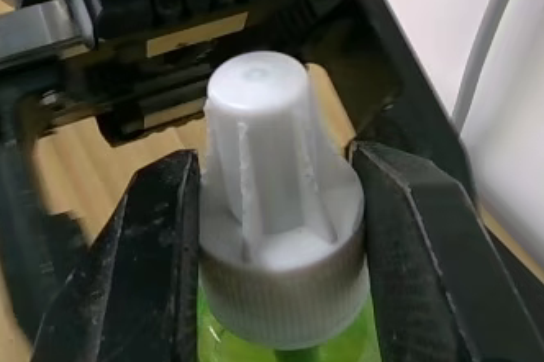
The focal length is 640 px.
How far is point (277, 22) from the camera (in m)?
0.13
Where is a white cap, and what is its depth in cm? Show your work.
Position in the image: (282, 200)
Edge pixels: (284, 54), (284, 348)
Size in pixels = 348 − 54 = 294 px
Physical size ≈ 4.2 cm
Distance from the camera = focal length × physical size / size in pixels = 640 × 4.2 / 294 = 9.1 cm
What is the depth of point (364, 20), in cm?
13.3
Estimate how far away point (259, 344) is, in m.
0.09
